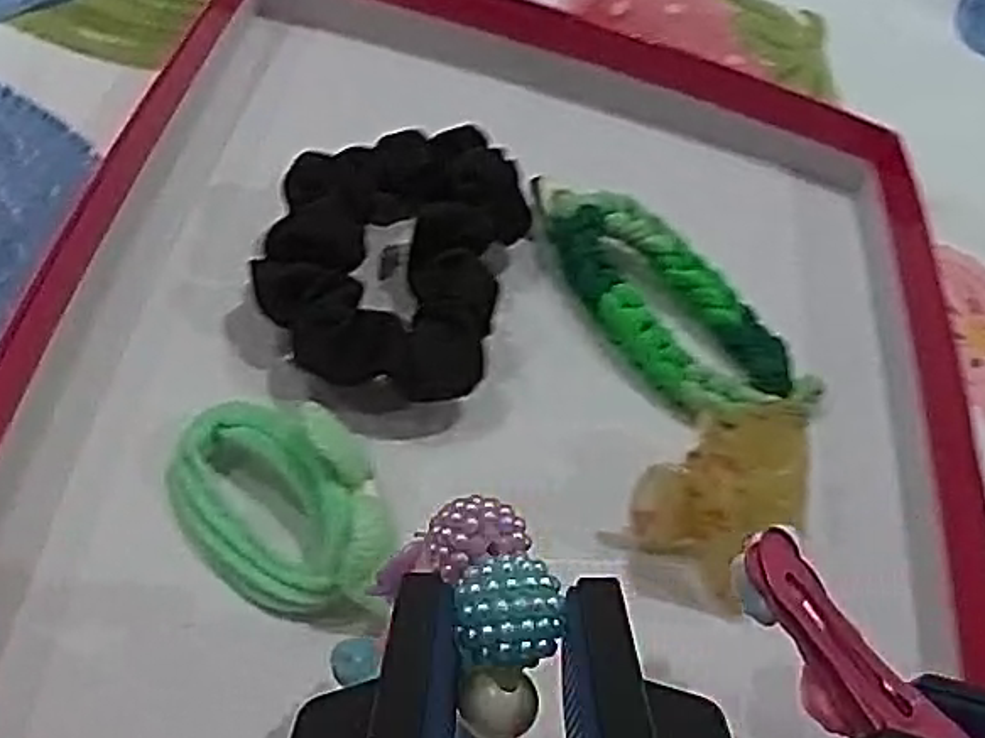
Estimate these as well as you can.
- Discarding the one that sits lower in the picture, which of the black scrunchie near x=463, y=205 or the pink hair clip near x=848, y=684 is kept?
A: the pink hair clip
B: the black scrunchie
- B: the black scrunchie
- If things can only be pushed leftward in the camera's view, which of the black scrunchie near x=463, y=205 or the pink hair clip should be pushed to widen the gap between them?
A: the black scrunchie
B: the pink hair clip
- A: the black scrunchie
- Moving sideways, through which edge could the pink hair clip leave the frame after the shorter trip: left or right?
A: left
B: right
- B: right
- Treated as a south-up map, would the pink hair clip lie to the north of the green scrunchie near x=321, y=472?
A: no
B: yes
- B: yes
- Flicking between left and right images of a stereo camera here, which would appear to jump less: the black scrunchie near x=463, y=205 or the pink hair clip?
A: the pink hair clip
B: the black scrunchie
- B: the black scrunchie
